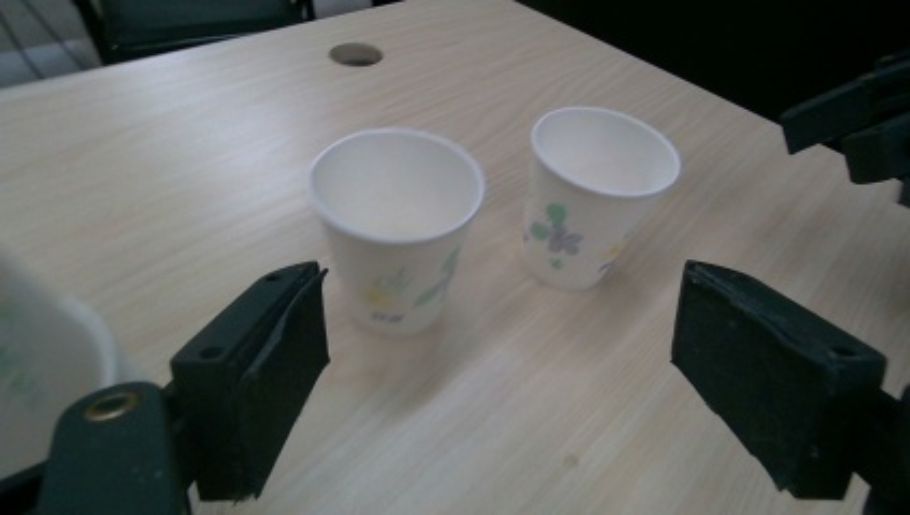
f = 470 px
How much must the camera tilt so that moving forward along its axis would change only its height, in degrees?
42

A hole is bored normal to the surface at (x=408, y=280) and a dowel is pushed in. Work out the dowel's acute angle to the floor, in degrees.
7

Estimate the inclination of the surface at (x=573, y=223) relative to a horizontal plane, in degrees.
84

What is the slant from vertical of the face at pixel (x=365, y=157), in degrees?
16

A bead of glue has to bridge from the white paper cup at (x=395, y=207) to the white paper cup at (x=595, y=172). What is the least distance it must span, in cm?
3

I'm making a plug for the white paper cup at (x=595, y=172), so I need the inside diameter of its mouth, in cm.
6

